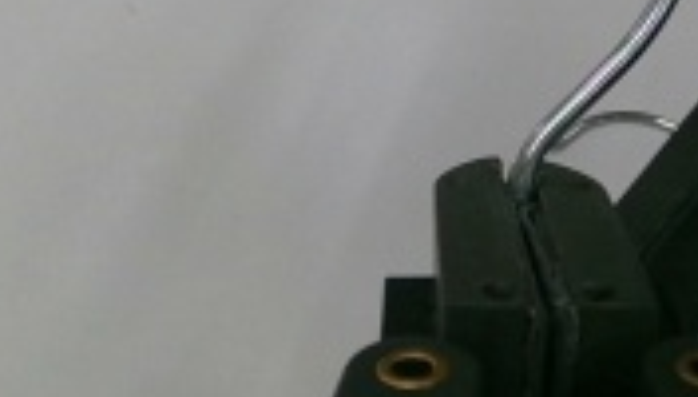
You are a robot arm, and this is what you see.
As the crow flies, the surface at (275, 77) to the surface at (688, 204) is 7.2 inches.
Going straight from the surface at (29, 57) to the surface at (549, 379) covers 9.6 inches.
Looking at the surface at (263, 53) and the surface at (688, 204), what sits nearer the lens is the surface at (688, 204).
